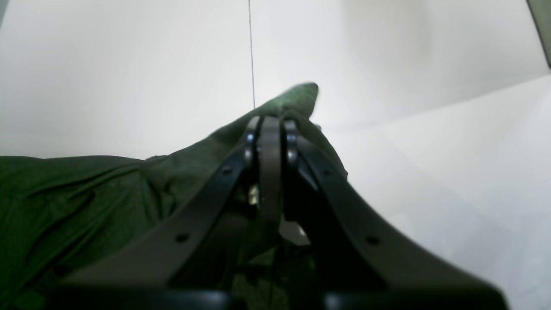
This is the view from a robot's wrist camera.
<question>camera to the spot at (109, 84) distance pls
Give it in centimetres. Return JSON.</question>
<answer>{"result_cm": 31.1}</answer>
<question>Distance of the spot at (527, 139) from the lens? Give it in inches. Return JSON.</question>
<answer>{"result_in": 9.4}</answer>
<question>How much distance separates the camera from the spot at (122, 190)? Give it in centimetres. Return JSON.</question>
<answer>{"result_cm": 29.0}</answer>
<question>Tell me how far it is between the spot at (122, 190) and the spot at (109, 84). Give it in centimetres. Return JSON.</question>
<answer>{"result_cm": 14.3}</answer>
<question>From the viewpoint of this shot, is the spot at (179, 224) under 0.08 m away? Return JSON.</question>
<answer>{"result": true}</answer>
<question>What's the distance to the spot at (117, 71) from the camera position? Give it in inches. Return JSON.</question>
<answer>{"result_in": 12.2}</answer>
